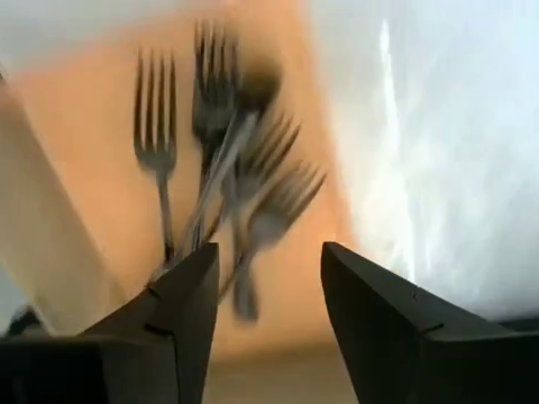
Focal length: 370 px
<question>Estimate the distance between the camera and the tan sheet at 100,168. Reply in plain English.</question>
<answer>From where the picture was taken, the tan sheet at 100,168 is about 24.2 centimetres away.</answer>
<question>Do I correct left or right to get aligned with the tan sheet at 100,168? Reply in plain English.</question>
<answer>Relative to the end effector, the tan sheet at 100,168 falls on the left.</answer>
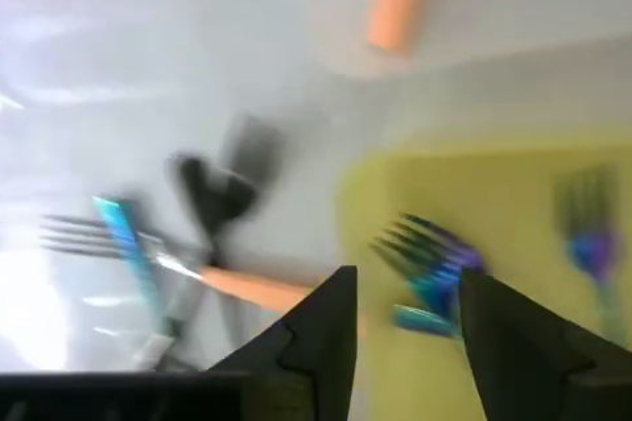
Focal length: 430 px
<question>Estimate the distance between the camera and the iridescent blue fork at 426,275. Reply in plain English.</question>
<answer>From where the picture was taken, the iridescent blue fork at 426,275 is about 23.9 centimetres away.</answer>
<question>Do I correct left or right to get aligned with the iridescent blue fork at 426,275? Reply in plain English.</question>
<answer>Relative to the end effector, the iridescent blue fork at 426,275 falls on the right.</answer>
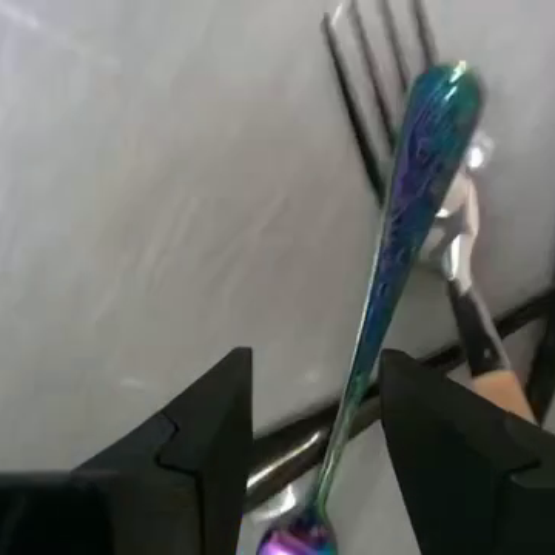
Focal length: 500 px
<question>Estimate the distance between the camera and the iridescent fork at 401,264. Reply in plain English.</question>
<answer>From where the picture was taken, the iridescent fork at 401,264 is about 12.7 centimetres away.</answer>
<question>Do I correct left or right to get aligned with the iridescent fork at 401,264? Reply in plain English.</question>
<answer>Relative to the end effector, the iridescent fork at 401,264 falls on the right.</answer>
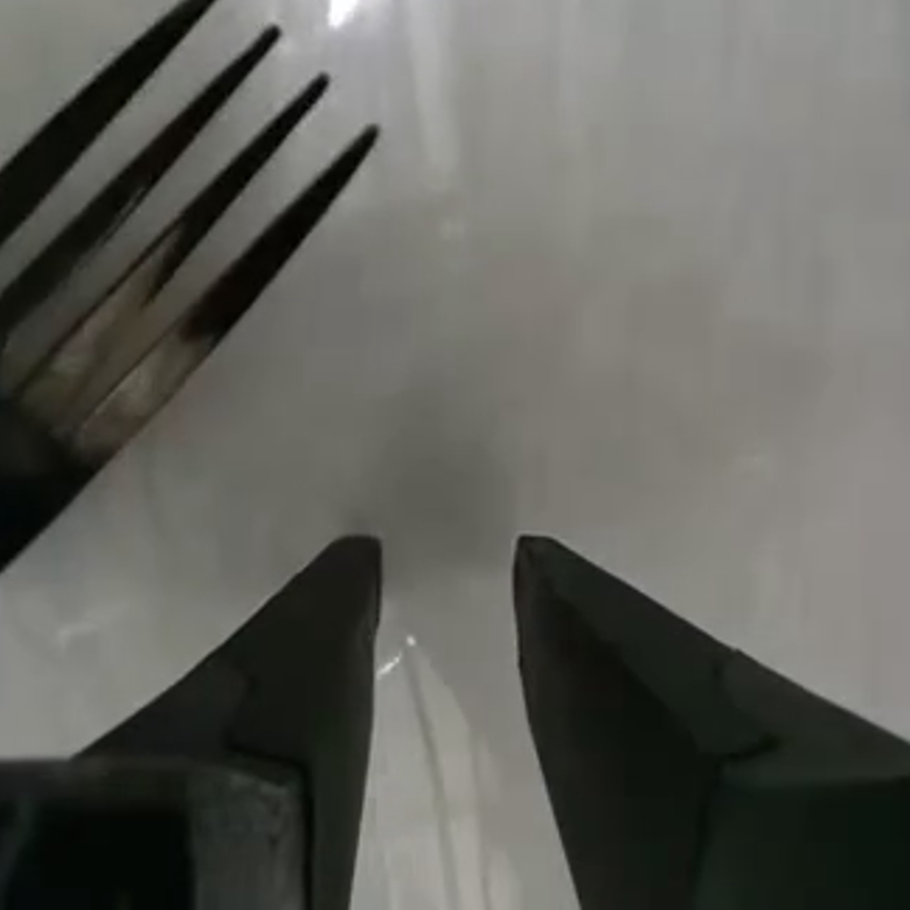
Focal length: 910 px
<question>Estimate the distance between the camera and the dark grey-black fork at 21,377. Reply in plain English.</question>
<answer>From where the picture was taken, the dark grey-black fork at 21,377 is about 8.6 centimetres away.</answer>
<question>Do I correct left or right to get aligned with the dark grey-black fork at 21,377? Reply in plain English.</question>
<answer>Relative to the end effector, the dark grey-black fork at 21,377 falls on the left.</answer>
